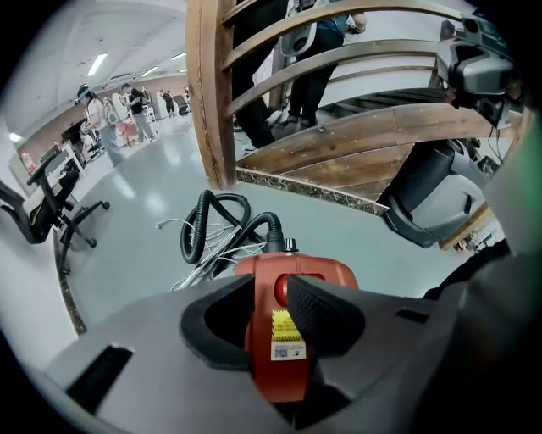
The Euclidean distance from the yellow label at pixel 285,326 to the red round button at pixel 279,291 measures 34 millimeters.
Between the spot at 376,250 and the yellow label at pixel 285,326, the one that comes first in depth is the yellow label at pixel 285,326.
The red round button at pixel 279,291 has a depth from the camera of 115 millimeters.
